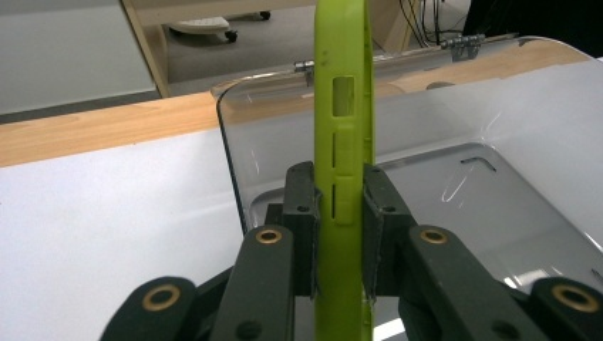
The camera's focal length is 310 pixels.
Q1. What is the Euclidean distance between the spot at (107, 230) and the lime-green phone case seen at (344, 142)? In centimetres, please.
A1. 20.7 cm

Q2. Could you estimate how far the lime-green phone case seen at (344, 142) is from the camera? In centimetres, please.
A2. 9.1 cm

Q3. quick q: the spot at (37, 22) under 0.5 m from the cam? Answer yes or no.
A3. No

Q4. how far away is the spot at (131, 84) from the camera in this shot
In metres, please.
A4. 1.288 m

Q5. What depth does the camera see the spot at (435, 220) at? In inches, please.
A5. 8.8 in

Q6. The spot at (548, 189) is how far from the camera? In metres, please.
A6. 0.245 m

